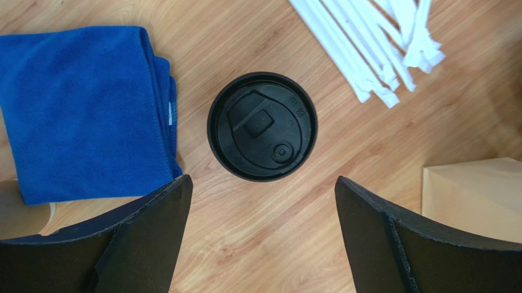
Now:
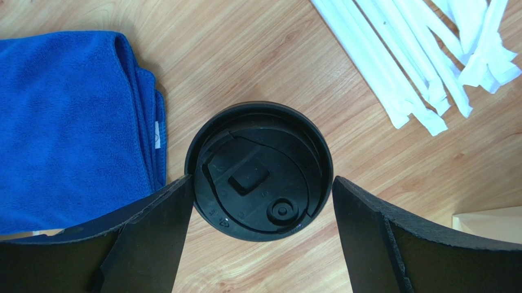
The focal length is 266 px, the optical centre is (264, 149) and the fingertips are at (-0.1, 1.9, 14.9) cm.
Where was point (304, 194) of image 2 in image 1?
[298, 138]
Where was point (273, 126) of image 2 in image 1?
[277, 85]
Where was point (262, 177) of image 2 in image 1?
[268, 124]
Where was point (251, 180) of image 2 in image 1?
[260, 127]
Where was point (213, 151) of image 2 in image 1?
[235, 101]
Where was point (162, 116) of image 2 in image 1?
[174, 97]
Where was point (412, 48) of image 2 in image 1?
[368, 40]
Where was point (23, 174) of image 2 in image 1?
[51, 149]
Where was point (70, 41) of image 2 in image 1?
[100, 33]
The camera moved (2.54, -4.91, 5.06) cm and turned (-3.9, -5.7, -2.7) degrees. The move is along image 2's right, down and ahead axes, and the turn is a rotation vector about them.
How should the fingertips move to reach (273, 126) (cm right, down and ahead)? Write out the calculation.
Match in image 1: (277, 85)
Lens distortion: small
Without the rotation = (277, 85) rotated by (3.9, 5.7, 2.7) degrees = (308, 66)
Shift in y = 66 - 126 = -60 px
Pixels from centre = 66 - 149 = -83 px
Depth = (focal length × move down - pixels from centre × move ahead) / shift = (266 × (-4.91) - (-83) × 5.06) / (-60) = (-1306.06 - (-419.98)) / (-60) = -886.08 / (-60) = 14.8 cm
Right of the camera = (x - centre x) × depth / focal length = (273 - 264) × 14.8 / 266 = 0.5 cm
Down from the camera = (y - centre y) × depth / focal length = (126 - 149) × 14.8 / 266 = -1.3 cm
From the fingertips = (right, down, depth) - fingertips = (0.5, -1.3, 14.8) - (-0.1, 1.9, 14.9) = (0.6, -3.2, -0.1) cm
Would the fingertips close on that exact spot? no
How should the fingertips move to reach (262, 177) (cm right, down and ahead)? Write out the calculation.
Match in image 1: (268, 124)
Lens distortion: small
Without the rotation = (268, 124) rotated by (3.9, 5.7, 2.7) degrees = (296, 106)
Shift in y = 106 - 177 = -71 px
Pixels from centre = 106 - 149 = -43 px
Depth = (focal length × move down - pixels from centre × move ahead) / shift = (266 × (-4.91) - (-43) × 5.06) / (-71) = (-1306.06 - (-217.58)) / (-71) = -1088.48 / (-71) = 15.3 cm
Right of the camera = (x - centre x) × depth / focal length = (262 - 264) × 15.3 / 266 = -0.1 cm
Down from the camera = (y - centre y) × depth / focal length = (177 - 149) × 15.3 / 266 = 1.6 cm
From the fingertips = (right, down, depth) - fingertips = (-0.1, 1.6, 15.3) - (-0.1, 1.9, 14.9) = (0.0, -0.3, 0.4) cm
Would the fingertips close on that exact spot? yes
